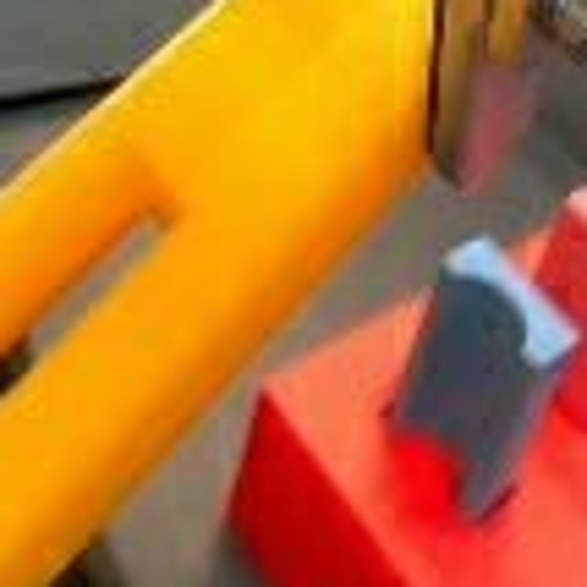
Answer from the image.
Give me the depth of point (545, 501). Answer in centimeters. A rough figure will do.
28 cm
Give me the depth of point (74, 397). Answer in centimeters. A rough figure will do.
11 cm
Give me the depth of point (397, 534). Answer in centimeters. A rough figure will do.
25 cm
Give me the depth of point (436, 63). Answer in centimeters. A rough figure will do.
12 cm
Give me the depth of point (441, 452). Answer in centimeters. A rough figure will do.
28 cm
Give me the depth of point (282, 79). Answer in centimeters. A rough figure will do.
13 cm
